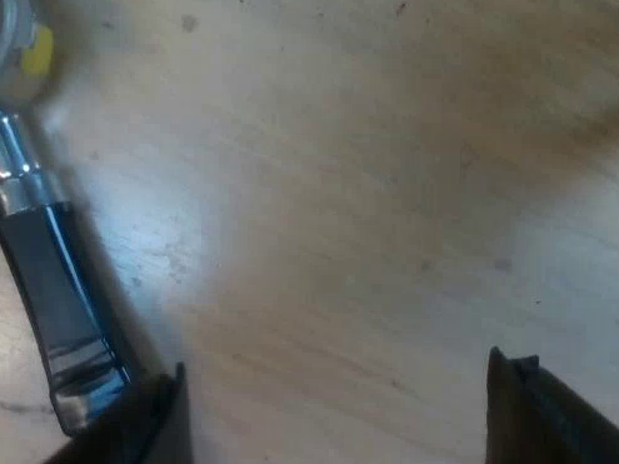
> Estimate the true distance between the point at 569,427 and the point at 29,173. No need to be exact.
Roughly 20 cm.
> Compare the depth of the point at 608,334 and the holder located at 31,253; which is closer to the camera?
The holder located at 31,253.
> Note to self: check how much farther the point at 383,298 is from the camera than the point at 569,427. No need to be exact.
Roughly 18 cm.
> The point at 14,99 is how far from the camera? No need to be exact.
Roughly 24 cm.
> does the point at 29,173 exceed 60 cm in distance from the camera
No.
